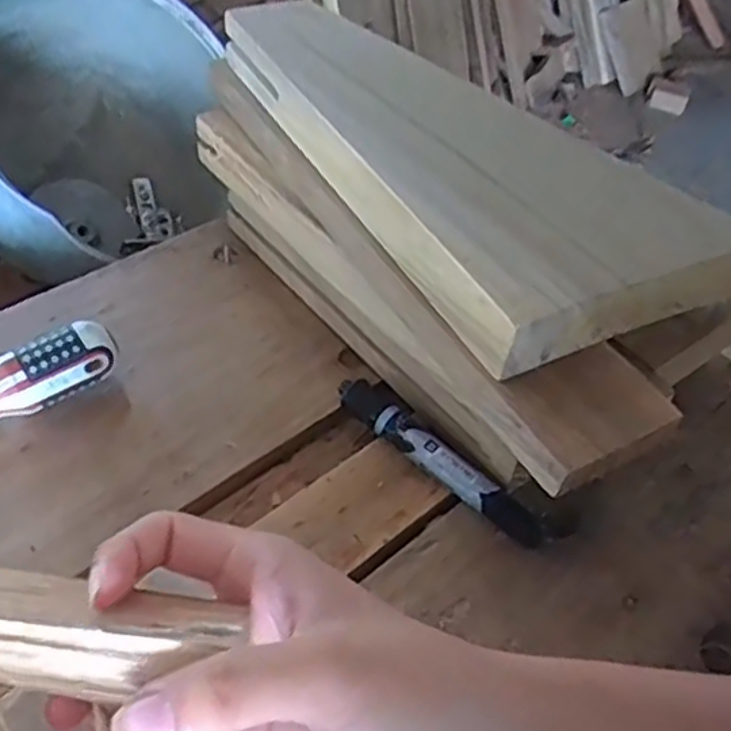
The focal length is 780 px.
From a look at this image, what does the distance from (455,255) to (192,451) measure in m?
0.180

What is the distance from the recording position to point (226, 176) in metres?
0.525

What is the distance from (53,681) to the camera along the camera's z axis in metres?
0.218

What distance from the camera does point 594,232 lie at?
358 millimetres

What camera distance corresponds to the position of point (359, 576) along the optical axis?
0.381m

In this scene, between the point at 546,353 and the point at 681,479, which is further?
the point at 681,479

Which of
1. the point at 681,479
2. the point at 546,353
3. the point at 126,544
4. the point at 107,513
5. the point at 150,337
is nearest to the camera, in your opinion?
the point at 126,544

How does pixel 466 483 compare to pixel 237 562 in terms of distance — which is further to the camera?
pixel 466 483

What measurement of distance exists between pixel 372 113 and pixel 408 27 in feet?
7.015

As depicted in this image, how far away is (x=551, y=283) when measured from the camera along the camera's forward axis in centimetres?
34.0

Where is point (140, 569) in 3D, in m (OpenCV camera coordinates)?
(-0.073, 0.066, 0.250)

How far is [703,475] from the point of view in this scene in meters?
0.436

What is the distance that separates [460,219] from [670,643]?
0.734ft

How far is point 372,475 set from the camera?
0.421 meters

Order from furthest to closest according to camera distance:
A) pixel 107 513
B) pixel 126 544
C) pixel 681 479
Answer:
pixel 681 479
pixel 107 513
pixel 126 544

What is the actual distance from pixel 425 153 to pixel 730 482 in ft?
0.814

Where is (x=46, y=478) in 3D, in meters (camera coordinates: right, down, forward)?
(-0.167, 0.059, 0.406)

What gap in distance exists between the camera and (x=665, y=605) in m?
0.375

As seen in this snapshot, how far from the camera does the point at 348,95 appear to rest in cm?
44.0

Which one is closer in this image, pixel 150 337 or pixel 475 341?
pixel 475 341

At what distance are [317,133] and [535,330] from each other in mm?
187

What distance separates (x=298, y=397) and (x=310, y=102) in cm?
16.7

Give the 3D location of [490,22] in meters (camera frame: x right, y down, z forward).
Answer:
(0.420, -1.151, 2.643)
